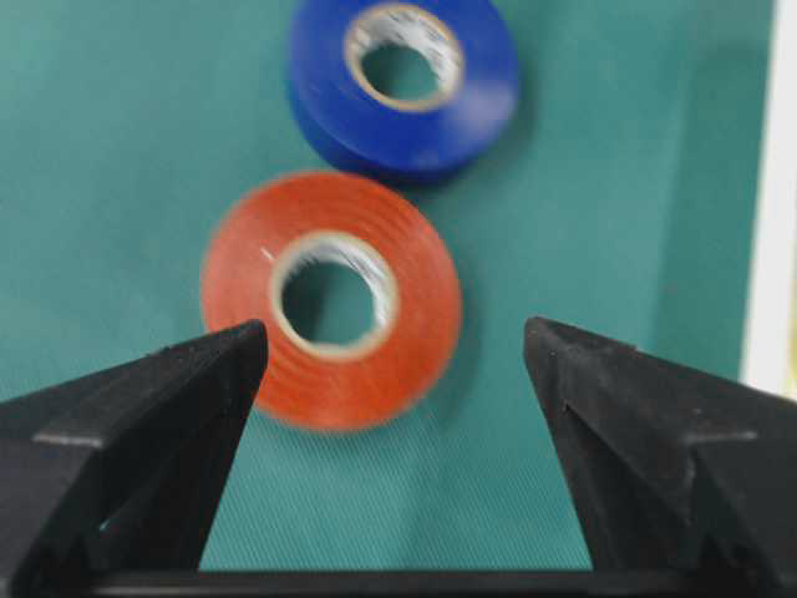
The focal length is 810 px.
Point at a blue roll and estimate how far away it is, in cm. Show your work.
Location: (369, 133)
Edge pixels: (289, 91), (518, 91)
Apparent size = 518 - 289 = 229 px
Real size ~ 7.3 cm
Distance from the camera = focal length * real size / apparent size = 810 * 7.3 / 229 = 25.8 cm
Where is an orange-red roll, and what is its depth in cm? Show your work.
Location: (325, 217)
Edge pixels: (262, 187), (405, 409)
Apparent size = sqrt((405 - 262)**2 + (409 - 187)**2) = 264 px
Real size ~ 7.6 cm
Distance from the camera = focal length * real size / apparent size = 810 * 7.6 / 264 = 23.3 cm
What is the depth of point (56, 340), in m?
0.232
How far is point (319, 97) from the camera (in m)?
0.246
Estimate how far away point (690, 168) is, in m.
0.285
